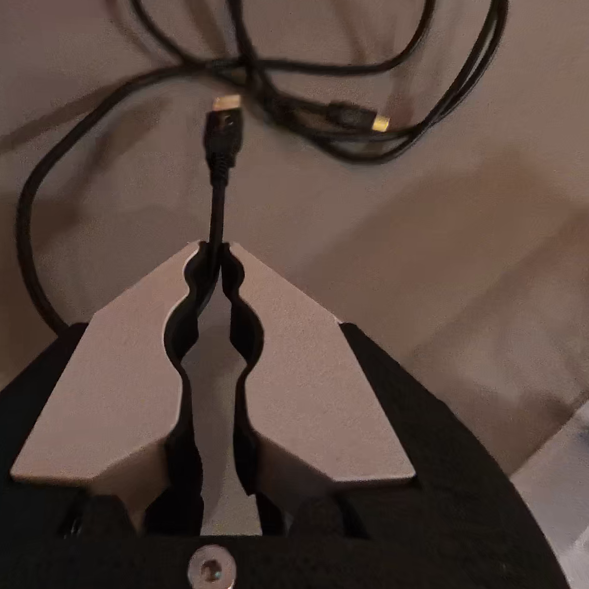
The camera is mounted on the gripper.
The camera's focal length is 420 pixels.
distance from camera to the surface at [211, 477] (cm) = 18.0
depth at the surface at [406, 54] (cm) = 25.0
the surface at [250, 36] depth value (cm) = 22.8
distance from camera to the surface at [233, 2] (cm) = 22.0
